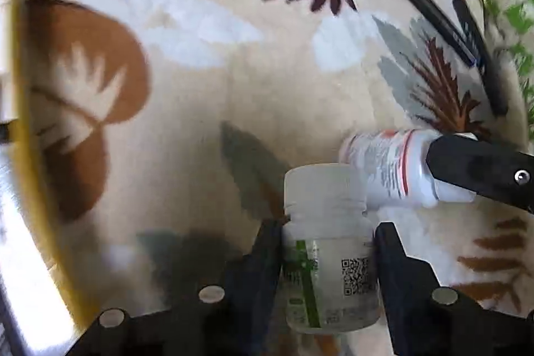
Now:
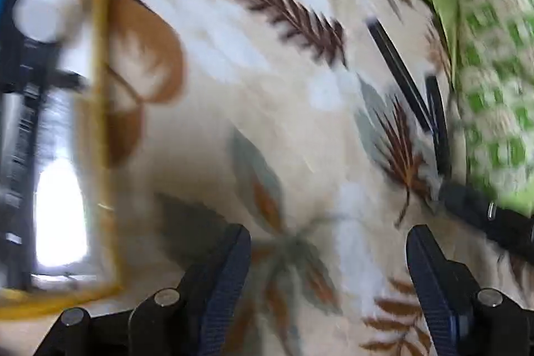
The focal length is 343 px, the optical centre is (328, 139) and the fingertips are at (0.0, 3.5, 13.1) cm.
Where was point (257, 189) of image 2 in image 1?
[268, 191]
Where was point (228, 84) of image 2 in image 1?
[206, 70]
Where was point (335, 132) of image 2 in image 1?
[357, 92]
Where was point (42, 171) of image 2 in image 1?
out of view
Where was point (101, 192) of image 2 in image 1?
[54, 256]
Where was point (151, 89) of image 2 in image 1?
[110, 107]
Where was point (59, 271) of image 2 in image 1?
[50, 354]
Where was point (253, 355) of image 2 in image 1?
out of view
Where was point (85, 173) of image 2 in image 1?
[38, 237]
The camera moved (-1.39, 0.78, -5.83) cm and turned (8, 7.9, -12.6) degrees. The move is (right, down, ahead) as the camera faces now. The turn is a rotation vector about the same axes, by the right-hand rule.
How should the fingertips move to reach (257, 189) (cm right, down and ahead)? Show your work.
Match in image 1: (268, 191)
Lens distortion: small
Without the rotation = (268, 191) rotated by (-8, -7.9, 12.6) degrees = (199, 223)
Shift in x = 199 - 257 = -58 px
Pixels from centre = 199 - 328 = -129 px
Depth = (focal length * move right - pixels from centre * move ahead) / shift = (343 * (-1.39) - (-129) * (-5.83)) / (-58) = (-476.77 - 752.07) / (-58) = -1228.84 / (-58) = 21.2 cm
Right of the camera = (x - centre x) * depth / focal length = (257 - 328) * 21.2 / 343 = -4.4 cm
Down from the camera = (y - centre y) * depth / focal length = (189 - 139) * 21.2 / 343 = 3.1 cm
Offset = (right, down, depth) - fingertips = (-4.4, 3.1, 21.2) - (0.0, 3.5, 13.1) = (-4.4, -0.4, 8.1) cm
Between the fingers? no
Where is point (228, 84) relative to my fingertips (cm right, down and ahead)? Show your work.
Match in image 1: (206, 70)
Lens distortion: small
Without the rotation = (206, 70) rotated by (-8, -7.9, 12.6) degrees = (168, 85)
Shift in x = 168 - 228 = -60 px
Pixels from centre = 168 - 328 = -160 px
Depth = (focal length * move right - pixels from centre * move ahead) / shift = (343 * (-1.39) - (-160) * (-5.83)) / (-60) = (-476.77 - 932.8) / (-60) = -1409.57 / (-60) = 23.5 cm
Right of the camera ~ -7.1 cm
Down from the camera ~ -3.9 cm
Offset = (right, down, depth) - fingertips = (-7.1, -3.9, 23.5) - (0.0, 3.5, 13.1) = (-7.1, -7.4, 10.4) cm
Between the fingers? no
